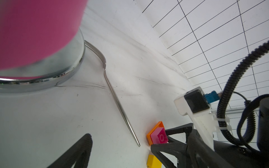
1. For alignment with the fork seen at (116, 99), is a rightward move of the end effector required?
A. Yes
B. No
B.
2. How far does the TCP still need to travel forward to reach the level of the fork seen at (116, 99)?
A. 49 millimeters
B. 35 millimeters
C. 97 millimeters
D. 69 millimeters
C.
